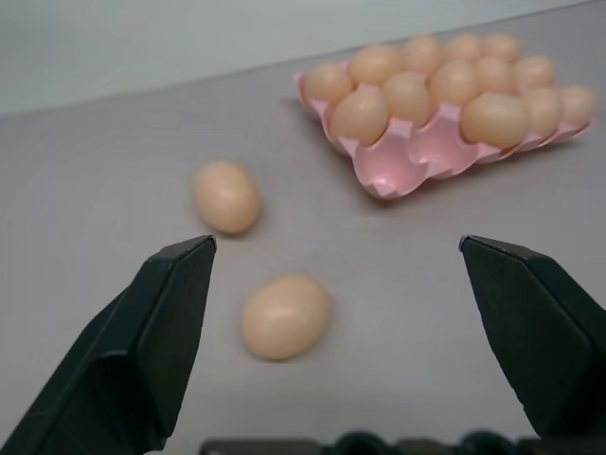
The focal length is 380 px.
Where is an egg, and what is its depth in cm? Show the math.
Location: (287, 317)
Endpoints: (243, 338), (329, 296)
Apparent size = √((329 - 243)² + (338 - 296)²) = 96 px
Physical size ≈ 4.6 cm
Depth = focal length × physical size / apparent size = 380 × 4.6 / 96 = 18.2 cm
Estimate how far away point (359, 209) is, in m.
0.240
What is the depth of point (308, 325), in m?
0.175
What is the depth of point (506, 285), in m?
0.083
